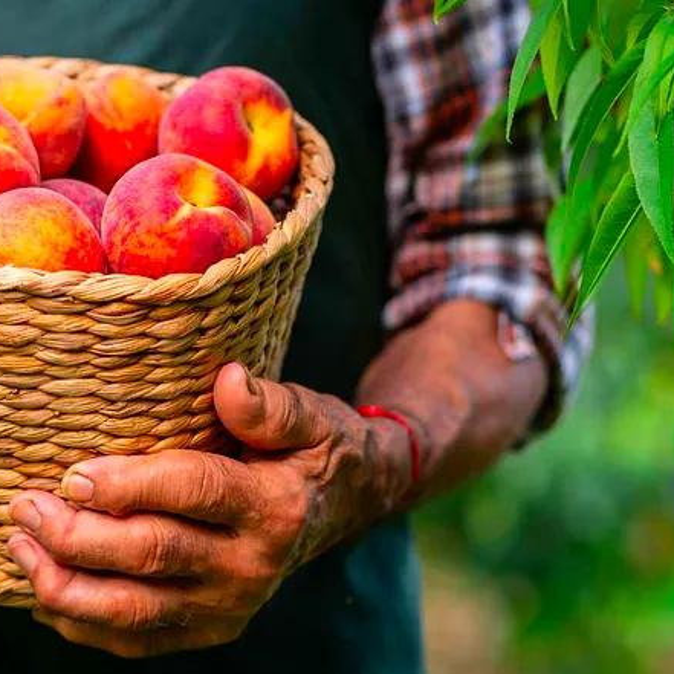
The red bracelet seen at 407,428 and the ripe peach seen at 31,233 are 0.31 meters apart.
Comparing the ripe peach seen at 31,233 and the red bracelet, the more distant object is the red bracelet.
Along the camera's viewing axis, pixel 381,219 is 1.42 meters out.
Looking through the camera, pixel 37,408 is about 1.11 meters away.
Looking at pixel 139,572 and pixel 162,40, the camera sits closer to pixel 139,572.
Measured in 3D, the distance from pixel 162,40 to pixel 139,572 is 0.34 meters.
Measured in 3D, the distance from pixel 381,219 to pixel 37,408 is 0.37 meters.
